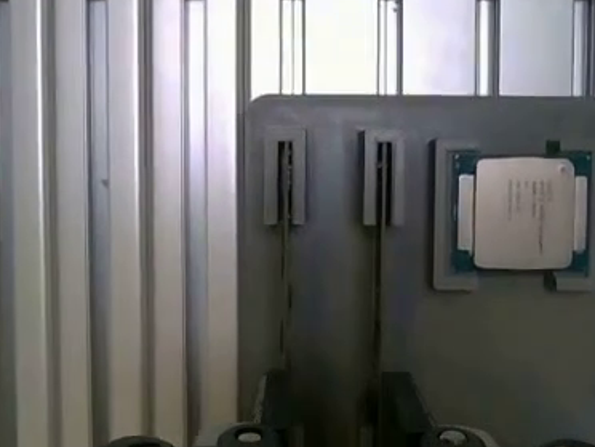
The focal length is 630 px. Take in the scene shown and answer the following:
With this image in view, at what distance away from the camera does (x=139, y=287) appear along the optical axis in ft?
0.860

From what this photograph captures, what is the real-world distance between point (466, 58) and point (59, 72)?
0.549 ft

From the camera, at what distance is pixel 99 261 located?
264 millimetres

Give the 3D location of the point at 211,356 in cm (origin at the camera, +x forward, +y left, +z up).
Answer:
(26.4, 3.6, -5.5)

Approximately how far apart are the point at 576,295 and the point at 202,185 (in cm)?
15.7

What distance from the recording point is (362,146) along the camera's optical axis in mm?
247

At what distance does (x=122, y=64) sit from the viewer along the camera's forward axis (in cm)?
25.6

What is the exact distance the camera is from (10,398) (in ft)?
0.868

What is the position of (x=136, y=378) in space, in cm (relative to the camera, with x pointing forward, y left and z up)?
(26.4, 6.7, -6.5)

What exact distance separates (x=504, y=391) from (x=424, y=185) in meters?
0.089

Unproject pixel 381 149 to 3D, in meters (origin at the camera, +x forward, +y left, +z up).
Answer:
(0.228, -0.030, 0.027)

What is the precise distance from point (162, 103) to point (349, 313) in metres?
0.115

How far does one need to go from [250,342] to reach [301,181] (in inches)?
2.84

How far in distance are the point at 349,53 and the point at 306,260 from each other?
0.086 metres

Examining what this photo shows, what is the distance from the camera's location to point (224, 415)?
0.265 metres

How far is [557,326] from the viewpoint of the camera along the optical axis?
253 mm

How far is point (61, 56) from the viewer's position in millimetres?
256

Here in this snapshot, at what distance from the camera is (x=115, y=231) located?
26.1 cm
